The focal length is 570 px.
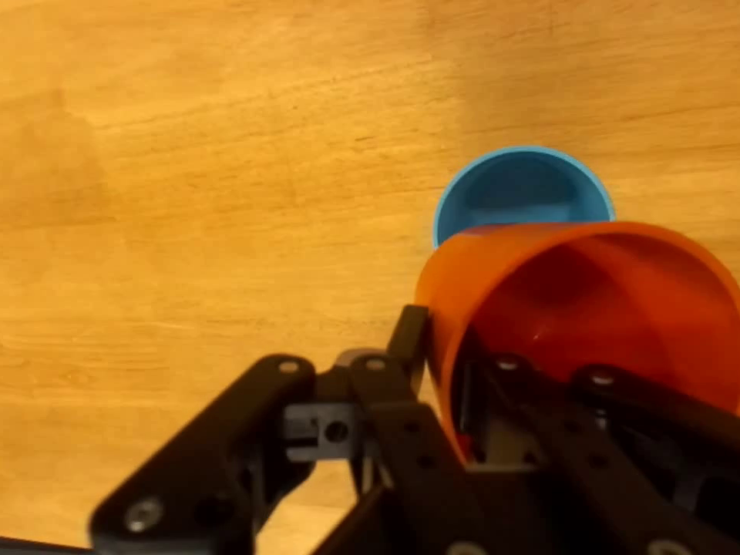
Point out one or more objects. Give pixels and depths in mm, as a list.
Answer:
- blue cup [523, 188]: 298 mm

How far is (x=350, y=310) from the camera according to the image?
37.8 cm

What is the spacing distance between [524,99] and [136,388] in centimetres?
35.4

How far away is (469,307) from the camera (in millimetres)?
142

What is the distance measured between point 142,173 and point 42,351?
7.59 inches

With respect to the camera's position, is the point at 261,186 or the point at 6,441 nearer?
the point at 261,186

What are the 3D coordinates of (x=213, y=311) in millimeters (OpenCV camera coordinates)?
(-115, 25, 406)

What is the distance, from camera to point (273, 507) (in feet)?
0.318

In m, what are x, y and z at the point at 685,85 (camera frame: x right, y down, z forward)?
(0.159, -0.097, 0.299)

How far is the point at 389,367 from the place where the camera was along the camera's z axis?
0.128 m

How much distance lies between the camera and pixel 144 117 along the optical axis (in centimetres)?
37.9

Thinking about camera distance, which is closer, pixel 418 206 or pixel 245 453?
pixel 245 453

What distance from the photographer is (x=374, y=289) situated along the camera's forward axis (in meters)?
0.370

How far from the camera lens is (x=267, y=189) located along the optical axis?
0.370m

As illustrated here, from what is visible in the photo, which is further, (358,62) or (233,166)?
(233,166)

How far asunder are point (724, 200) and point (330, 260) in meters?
0.221

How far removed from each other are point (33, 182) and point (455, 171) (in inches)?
12.52

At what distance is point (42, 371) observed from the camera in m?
0.468
